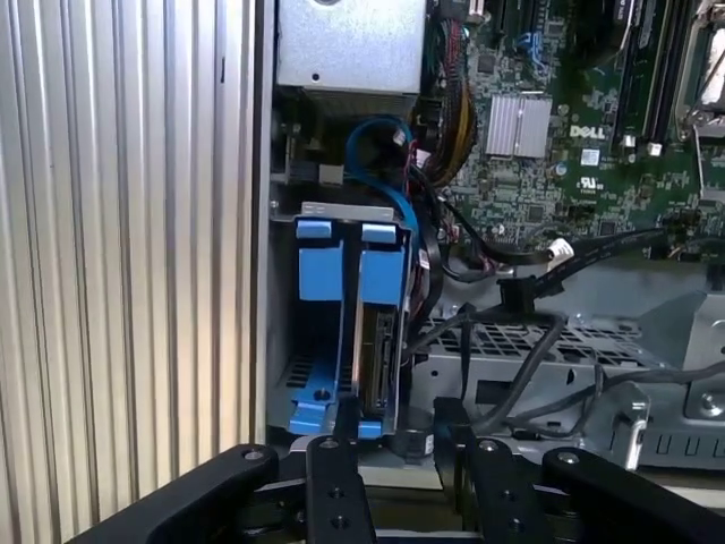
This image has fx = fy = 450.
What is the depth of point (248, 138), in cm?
36.4
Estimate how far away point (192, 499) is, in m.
0.088
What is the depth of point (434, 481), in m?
0.229
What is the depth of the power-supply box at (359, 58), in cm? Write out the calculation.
Real size: about 6.2 cm
Opposite edges: (276, 58), (421, 58)
Apparent size = 421 - 276 = 145 px
Distance from the camera = focal length * real size / apparent size = 450 * 6.2 / 145 = 19.2 cm
